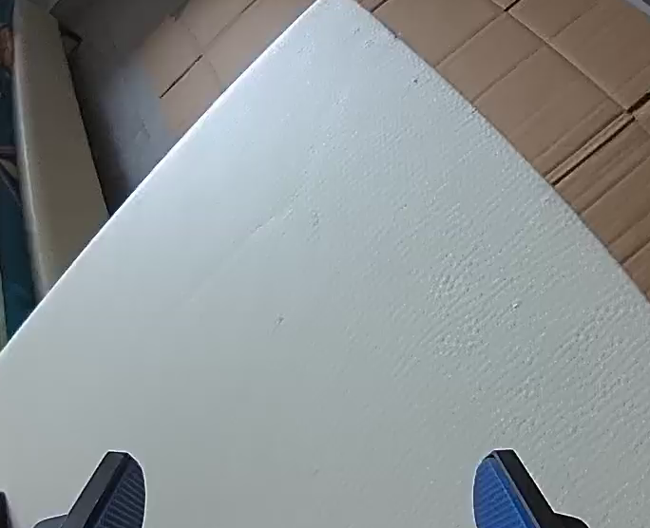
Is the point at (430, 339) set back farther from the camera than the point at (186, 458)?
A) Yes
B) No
B)
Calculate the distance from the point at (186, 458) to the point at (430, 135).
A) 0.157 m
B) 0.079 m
A)
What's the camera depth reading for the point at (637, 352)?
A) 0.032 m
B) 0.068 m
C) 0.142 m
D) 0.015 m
C)
